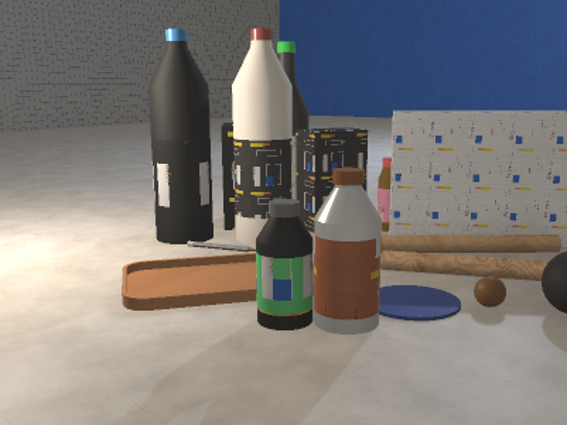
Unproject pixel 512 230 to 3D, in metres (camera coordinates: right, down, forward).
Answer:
(0.334, 0.027, 0.900)

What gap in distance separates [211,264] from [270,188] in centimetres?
16.1

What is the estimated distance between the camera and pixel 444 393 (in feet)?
1.556

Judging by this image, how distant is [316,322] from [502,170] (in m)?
0.428

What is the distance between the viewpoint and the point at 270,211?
0.597 meters

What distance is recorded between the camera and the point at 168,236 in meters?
0.934

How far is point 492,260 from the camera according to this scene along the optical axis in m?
0.748

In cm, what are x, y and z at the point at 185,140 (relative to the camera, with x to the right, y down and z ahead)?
(-14.1, -10.4, 90.3)

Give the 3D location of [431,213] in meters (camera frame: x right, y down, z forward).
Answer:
(0.218, 0.002, 0.910)

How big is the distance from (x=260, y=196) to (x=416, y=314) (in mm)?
353

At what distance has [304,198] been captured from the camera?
39.91 inches

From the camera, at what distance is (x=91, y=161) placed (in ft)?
6.434

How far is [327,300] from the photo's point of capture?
58.9cm

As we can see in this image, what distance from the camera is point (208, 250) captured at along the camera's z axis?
89.6 centimetres

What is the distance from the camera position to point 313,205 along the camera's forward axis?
98.9 cm
